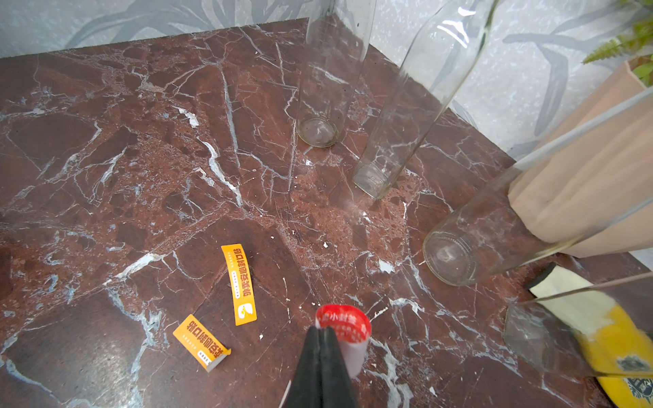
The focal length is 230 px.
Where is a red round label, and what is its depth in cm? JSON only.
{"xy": [343, 318], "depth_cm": 10.5}
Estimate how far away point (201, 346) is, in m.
0.209
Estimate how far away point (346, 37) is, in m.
0.265
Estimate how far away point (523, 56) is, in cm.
39.9
